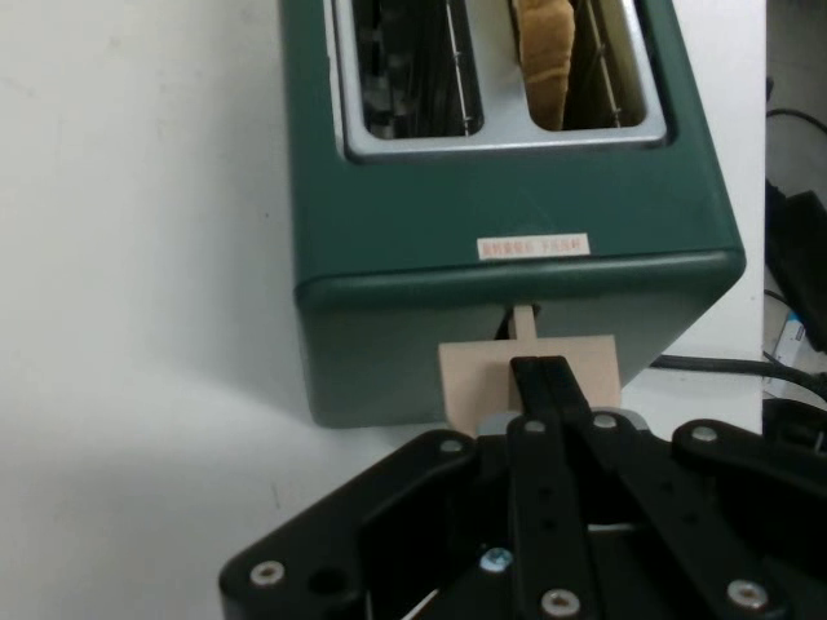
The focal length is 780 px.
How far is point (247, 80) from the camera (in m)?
0.41
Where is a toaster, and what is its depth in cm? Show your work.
Position in the image: (446, 212)
Endpoints: (293, 214), (726, 195)
Span in pixels = sqrt((726 - 293)^2 + (214 - 195)^2) = 433 px
Real span: about 12.1 cm
Depth = focal length * real span / span in pixels = 780 * 12.1 / 433 = 21.8 cm
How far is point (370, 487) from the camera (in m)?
0.13
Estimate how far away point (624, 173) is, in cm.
21.9
